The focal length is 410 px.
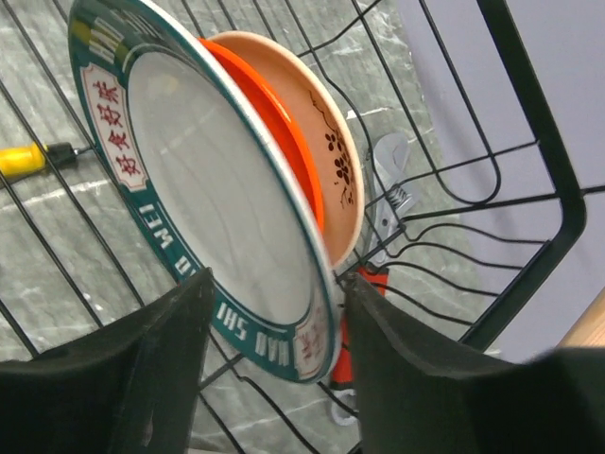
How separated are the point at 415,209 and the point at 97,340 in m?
0.343

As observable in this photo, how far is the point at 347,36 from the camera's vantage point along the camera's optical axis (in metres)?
0.373

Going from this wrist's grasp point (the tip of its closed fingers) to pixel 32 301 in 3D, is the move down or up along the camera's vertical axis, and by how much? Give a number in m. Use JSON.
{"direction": "down", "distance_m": 0.028}

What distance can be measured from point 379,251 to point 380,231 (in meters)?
0.018

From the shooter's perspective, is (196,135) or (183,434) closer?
(183,434)

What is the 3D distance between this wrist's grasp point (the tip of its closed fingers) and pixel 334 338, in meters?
0.031

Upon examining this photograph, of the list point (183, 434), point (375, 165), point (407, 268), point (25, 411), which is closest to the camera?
point (25, 411)

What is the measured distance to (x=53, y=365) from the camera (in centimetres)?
5.8

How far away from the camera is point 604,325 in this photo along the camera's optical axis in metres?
0.185

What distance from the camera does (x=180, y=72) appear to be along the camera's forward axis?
0.165 meters

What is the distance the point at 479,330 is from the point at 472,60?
0.837ft

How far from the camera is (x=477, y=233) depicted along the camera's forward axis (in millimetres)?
417

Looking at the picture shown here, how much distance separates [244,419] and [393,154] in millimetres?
252

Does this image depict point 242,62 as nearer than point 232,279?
Yes

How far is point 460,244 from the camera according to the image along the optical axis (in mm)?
419

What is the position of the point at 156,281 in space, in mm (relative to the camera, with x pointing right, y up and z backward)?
(-102, -38, -284)

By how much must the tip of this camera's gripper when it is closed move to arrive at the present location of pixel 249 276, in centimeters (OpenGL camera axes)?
(-2.0, -0.9, -7.7)

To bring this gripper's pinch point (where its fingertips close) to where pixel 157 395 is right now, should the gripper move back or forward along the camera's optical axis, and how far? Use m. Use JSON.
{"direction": "back", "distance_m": 0.066}

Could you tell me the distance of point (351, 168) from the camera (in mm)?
193

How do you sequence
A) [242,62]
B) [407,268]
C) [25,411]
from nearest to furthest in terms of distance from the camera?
[25,411] < [242,62] < [407,268]

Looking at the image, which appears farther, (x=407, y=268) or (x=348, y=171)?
(x=407, y=268)

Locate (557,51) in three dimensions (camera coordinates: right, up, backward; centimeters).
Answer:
(18.9, 13.0, -30.6)

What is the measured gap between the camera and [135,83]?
7.86 inches

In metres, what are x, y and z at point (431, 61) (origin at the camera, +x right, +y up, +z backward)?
(0.126, 0.162, -0.403)

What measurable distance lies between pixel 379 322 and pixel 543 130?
21.6cm

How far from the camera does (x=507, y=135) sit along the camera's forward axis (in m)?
0.359

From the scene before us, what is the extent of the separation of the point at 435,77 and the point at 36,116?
0.344m
